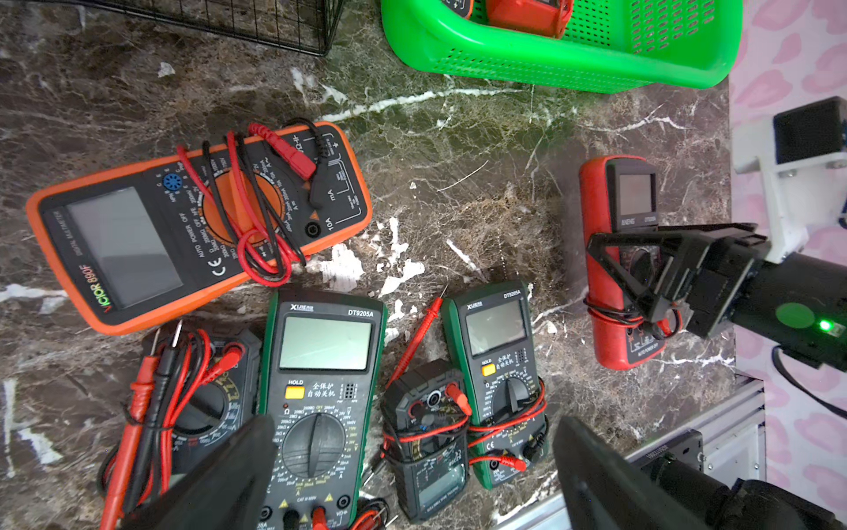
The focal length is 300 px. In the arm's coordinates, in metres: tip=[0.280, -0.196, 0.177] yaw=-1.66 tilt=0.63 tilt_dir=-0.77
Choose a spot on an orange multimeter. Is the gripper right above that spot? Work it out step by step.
Orange multimeter: pixel (196, 220)
Going straight down, the gripper lands at: (335, 339)
Error right in the picture ≈ -0.081 m
Error up in the picture ≈ 0.075 m
Picture right, in the arm's axes = (cos(yaw), sin(yaw)) = (cos(-1.66), sin(-1.66)) = (-0.089, -0.996)
Picture up, in the arm's axes = (-sin(yaw), cos(yaw)) = (0.996, -0.089)
Move = error right × picture right + error up × picture up = -0.081 × (-0.089, -0.996) + 0.075 × (0.996, -0.089) = (0.082, 0.074) m
Target = tip + move = (0.280, -0.196) + (0.082, 0.074) = (0.362, -0.122) m
Length of the move = √(0.082² + 0.074²) = 0.110 m
Lined up (within 0.02 m)? 0.110 ≥ 0.02, so no
